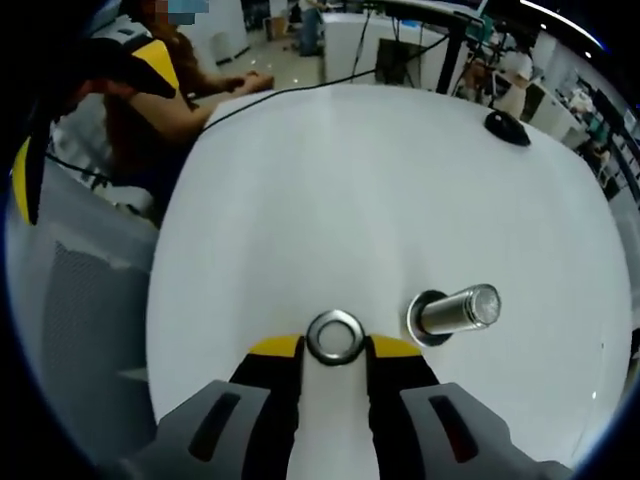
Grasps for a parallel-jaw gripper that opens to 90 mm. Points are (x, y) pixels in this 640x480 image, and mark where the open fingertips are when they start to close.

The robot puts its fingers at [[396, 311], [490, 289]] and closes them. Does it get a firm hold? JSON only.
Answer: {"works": true}

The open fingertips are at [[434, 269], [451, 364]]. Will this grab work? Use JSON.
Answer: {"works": true}

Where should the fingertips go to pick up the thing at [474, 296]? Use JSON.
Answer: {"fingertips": [[443, 277], [455, 352]]}

